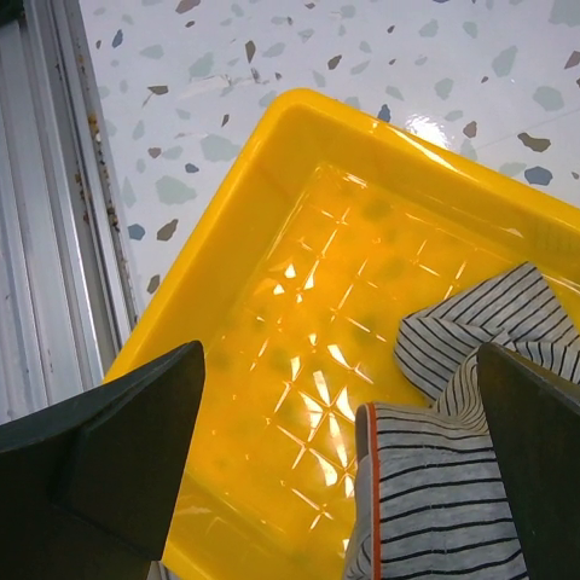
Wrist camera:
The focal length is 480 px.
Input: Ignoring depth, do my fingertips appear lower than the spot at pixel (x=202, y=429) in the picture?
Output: no
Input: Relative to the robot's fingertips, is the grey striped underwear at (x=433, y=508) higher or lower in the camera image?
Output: lower
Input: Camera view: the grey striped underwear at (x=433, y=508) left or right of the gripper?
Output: right
